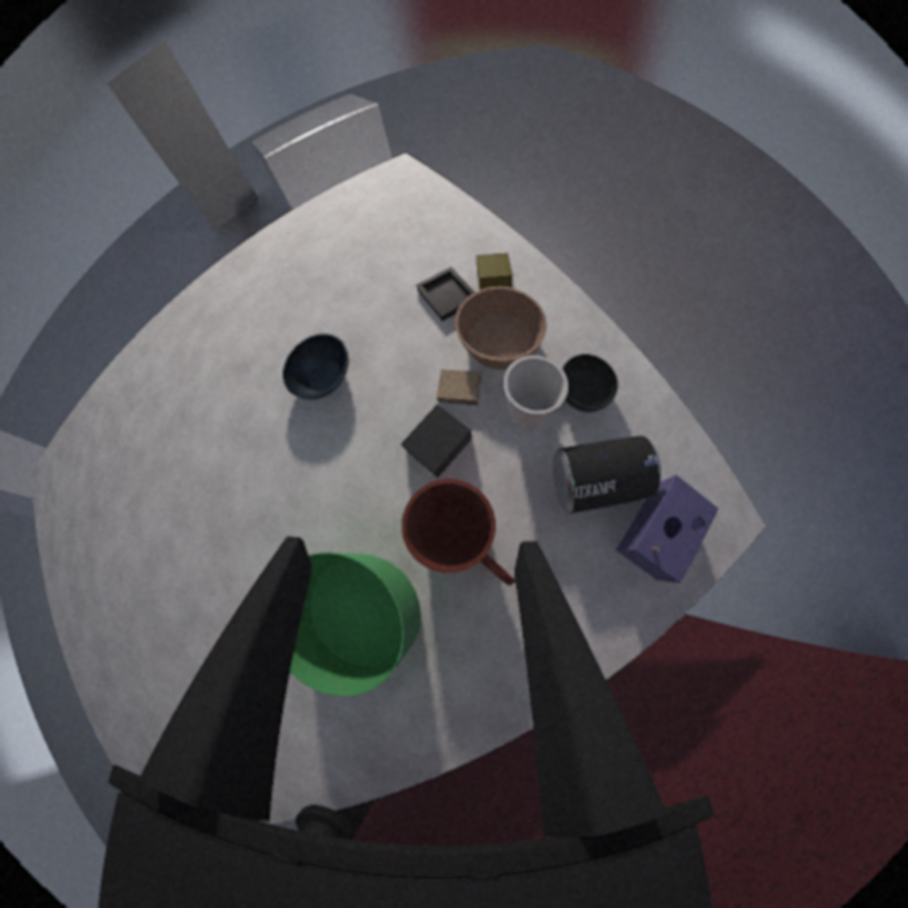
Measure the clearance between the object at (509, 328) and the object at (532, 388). 2 cm
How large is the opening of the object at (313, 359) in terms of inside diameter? 9 cm
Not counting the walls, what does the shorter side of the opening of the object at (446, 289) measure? 5 cm
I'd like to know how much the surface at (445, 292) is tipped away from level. 1°
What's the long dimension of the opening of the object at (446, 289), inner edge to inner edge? 6 cm
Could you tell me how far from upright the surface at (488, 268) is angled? 89°
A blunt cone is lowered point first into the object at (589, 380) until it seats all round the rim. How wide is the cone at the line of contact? 7 cm
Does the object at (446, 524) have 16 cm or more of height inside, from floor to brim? No
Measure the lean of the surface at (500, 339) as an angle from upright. 90°
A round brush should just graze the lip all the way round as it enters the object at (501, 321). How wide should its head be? 11 cm
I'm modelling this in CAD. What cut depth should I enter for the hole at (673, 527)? 3 cm
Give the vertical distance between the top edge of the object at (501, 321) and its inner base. 4 cm
